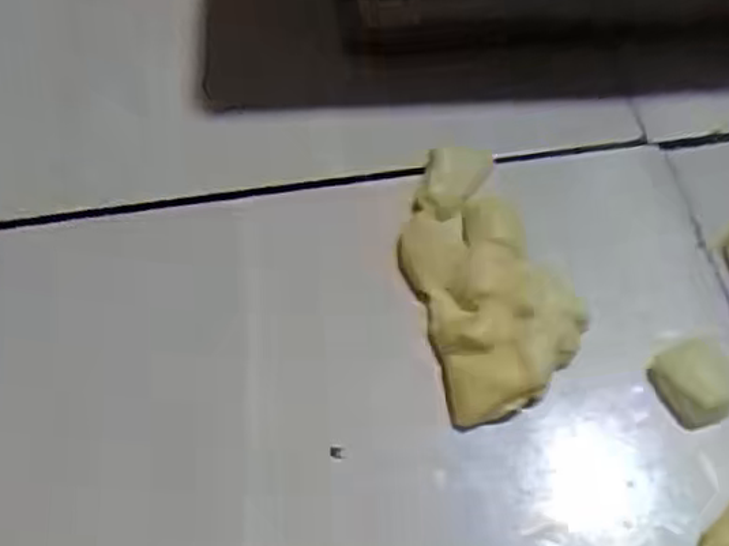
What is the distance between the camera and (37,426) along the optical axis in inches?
25.80

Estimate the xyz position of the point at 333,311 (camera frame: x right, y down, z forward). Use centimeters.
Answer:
(-2.2, 2.8, 60.9)

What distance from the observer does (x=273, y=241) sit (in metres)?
0.576

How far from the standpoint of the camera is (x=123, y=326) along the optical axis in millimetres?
617

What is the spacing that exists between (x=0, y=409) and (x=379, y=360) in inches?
11.25

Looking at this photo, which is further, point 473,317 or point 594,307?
point 594,307

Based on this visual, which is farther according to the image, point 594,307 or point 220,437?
point 220,437

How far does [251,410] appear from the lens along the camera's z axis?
2.161 feet

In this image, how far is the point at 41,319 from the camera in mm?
607

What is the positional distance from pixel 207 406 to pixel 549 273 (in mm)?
296

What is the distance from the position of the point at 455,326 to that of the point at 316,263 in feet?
0.438

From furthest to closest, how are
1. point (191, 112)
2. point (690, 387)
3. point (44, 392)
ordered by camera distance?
1. point (44, 392)
2. point (191, 112)
3. point (690, 387)

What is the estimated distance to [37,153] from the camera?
0.510m

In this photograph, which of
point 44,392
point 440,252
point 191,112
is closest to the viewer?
point 440,252

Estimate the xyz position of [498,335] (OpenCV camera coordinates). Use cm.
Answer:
(7.6, 3.6, 48.2)

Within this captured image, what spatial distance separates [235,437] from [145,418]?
71 millimetres

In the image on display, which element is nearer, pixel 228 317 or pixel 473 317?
pixel 473 317

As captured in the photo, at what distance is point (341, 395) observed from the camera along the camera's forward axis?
647 mm

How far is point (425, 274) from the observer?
52.4 centimetres

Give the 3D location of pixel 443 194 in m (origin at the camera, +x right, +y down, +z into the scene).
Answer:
(0.050, -0.049, 0.541)

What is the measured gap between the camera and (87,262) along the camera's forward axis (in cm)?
58.3

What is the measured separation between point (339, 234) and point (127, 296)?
6.24 inches

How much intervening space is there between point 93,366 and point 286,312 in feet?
0.500
